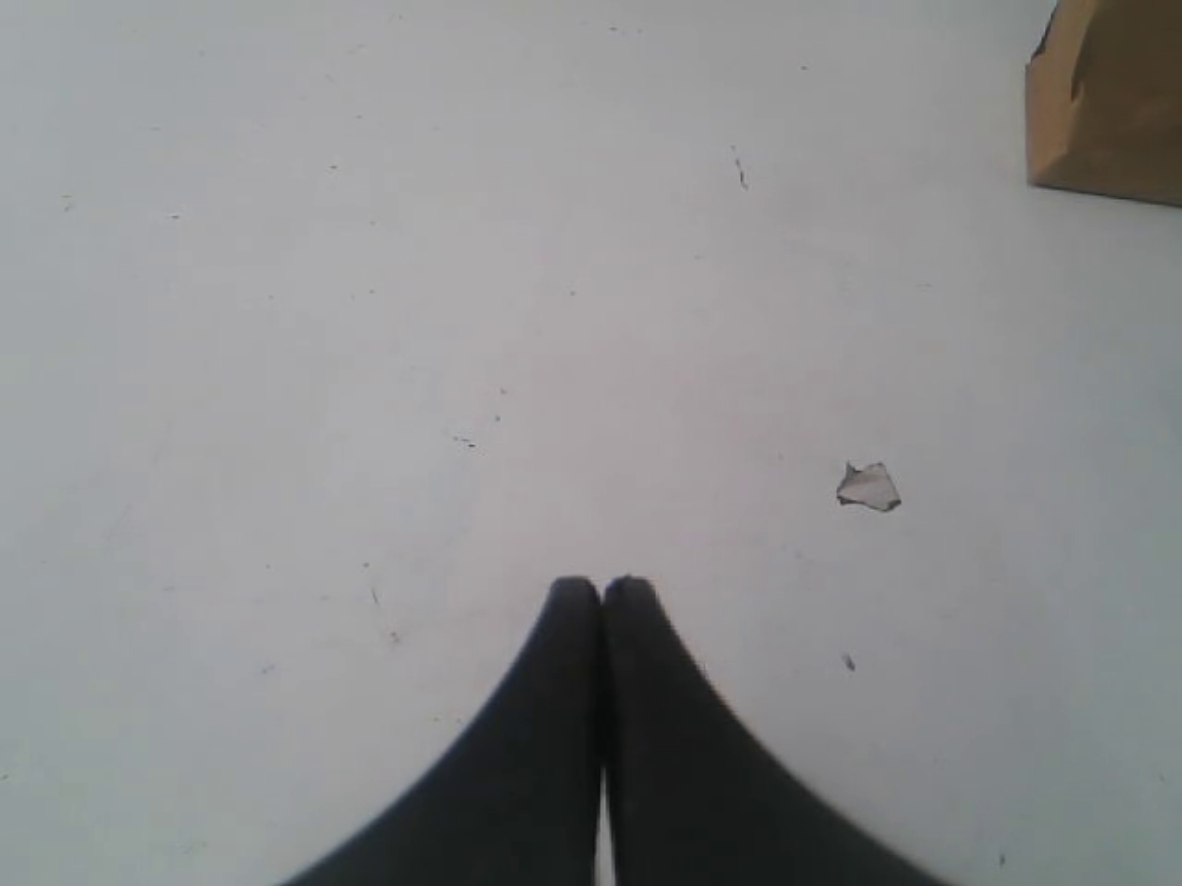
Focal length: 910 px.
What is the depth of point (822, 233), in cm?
43.2
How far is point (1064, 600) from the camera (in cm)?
27.9
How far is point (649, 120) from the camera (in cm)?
51.6
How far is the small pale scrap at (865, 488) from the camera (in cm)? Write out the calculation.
Physical size: about 1.9 cm
Opposite edges: (839, 488), (894, 488)
Size in pixels = 894 - 839 = 55 px
Depth = focal length * physical size / size in pixels = 910 * 1.9 / 55 = 31.4 cm
